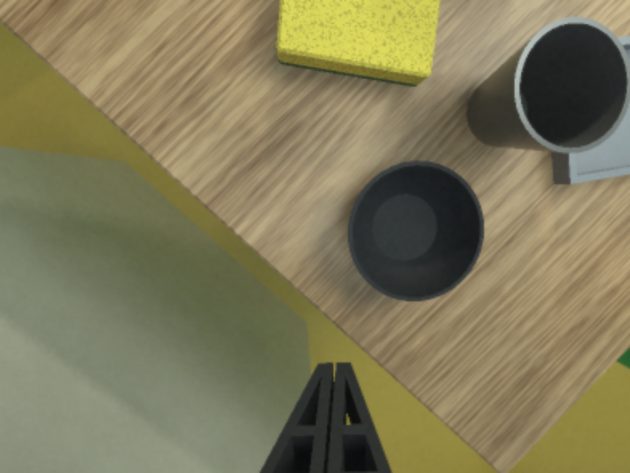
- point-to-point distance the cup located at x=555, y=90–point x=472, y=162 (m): 0.072
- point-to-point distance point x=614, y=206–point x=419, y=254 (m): 0.170
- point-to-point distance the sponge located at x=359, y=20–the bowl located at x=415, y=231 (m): 0.145
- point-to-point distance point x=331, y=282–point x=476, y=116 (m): 0.157
